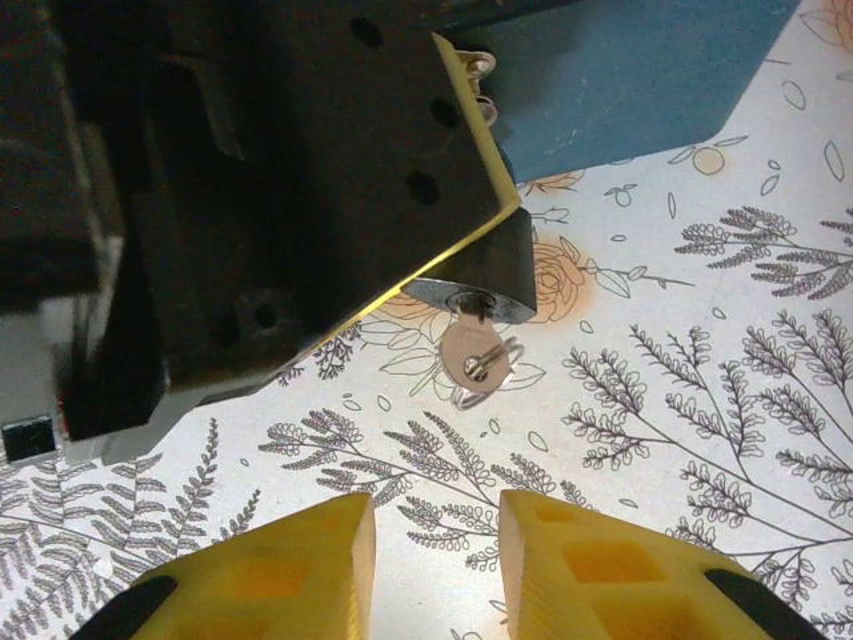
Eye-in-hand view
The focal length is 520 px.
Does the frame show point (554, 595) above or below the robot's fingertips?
below
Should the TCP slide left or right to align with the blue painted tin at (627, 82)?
right
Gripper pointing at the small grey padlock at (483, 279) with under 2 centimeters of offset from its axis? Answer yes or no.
no
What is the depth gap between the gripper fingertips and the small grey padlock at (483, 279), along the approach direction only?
3.2 centimeters
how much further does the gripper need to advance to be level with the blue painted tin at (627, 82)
6.5 centimeters
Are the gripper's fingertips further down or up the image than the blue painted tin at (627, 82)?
down
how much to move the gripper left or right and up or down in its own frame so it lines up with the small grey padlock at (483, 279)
right: 1.0 centimeters, then up: 3.4 centimeters
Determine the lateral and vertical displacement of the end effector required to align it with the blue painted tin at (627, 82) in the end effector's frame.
right: 4.6 centimeters, then up: 7.1 centimeters
